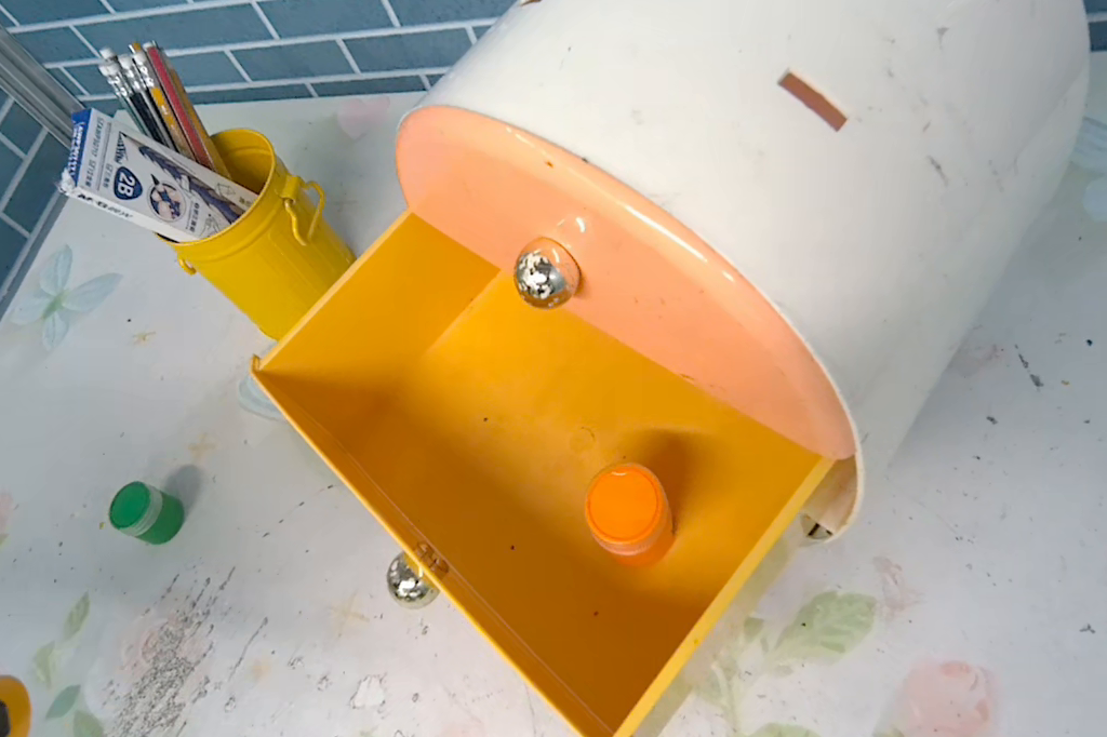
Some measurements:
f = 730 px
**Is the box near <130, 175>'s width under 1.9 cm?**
No.

